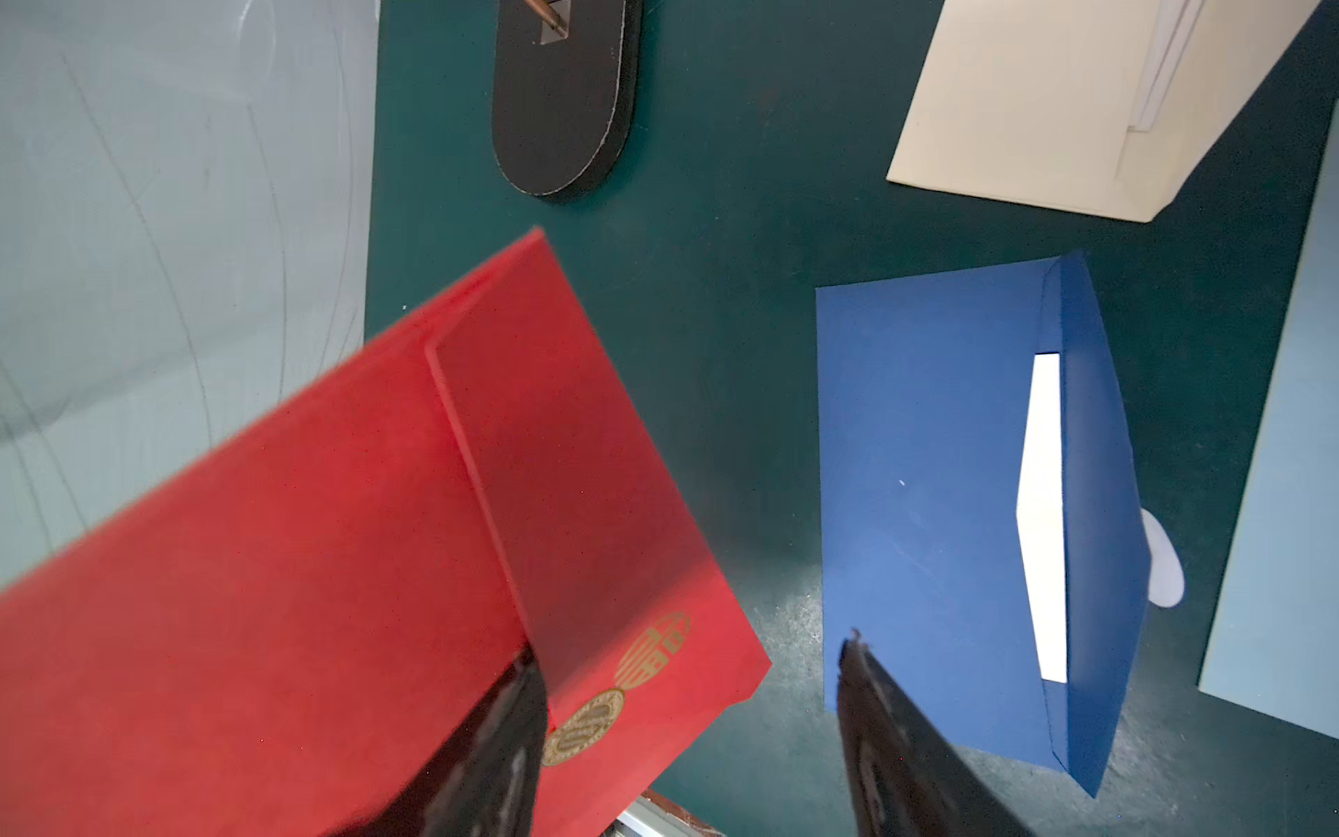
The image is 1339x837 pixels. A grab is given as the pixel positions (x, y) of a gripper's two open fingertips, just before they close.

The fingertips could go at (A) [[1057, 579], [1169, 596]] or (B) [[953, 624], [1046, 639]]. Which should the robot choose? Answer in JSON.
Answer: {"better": "A", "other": "misses"}

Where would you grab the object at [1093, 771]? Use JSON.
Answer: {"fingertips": [[1061, 536], [1159, 545]]}

